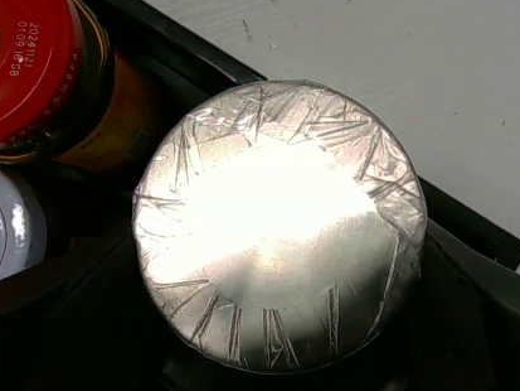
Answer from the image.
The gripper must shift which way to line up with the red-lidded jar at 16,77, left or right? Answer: left
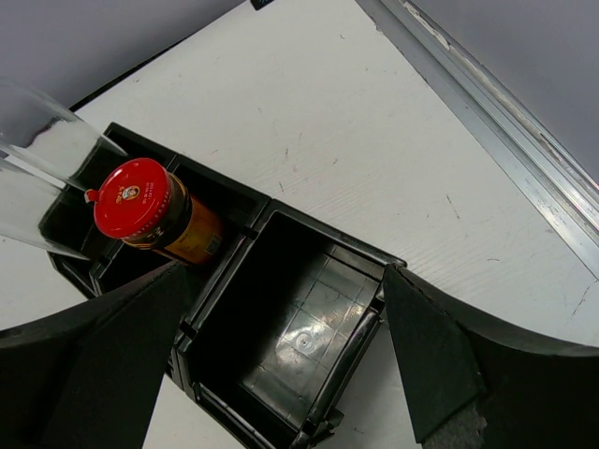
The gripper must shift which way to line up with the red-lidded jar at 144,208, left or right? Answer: left
